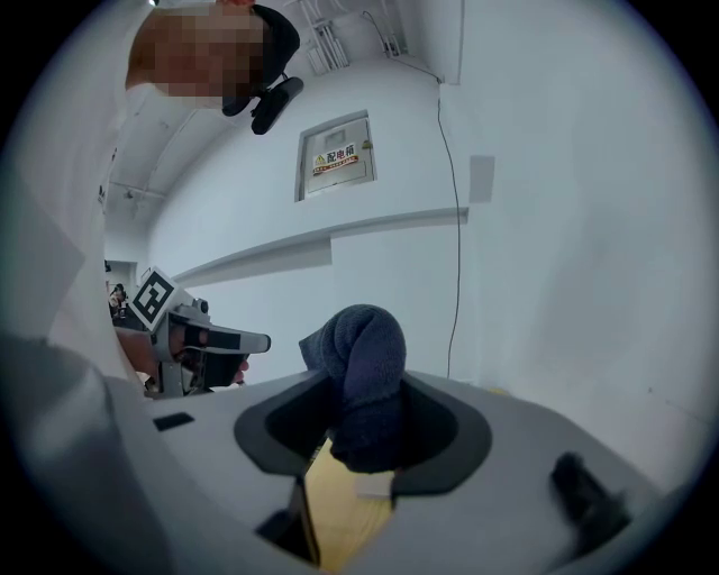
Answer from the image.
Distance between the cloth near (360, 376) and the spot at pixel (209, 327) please Straight line: 18.9 centimetres.
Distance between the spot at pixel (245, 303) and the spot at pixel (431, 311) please Straight line: 133.0 centimetres.
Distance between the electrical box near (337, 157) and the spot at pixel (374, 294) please Straight line: 82.6 centimetres.
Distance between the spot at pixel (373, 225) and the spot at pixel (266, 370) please Straight line: 127.6 centimetres.
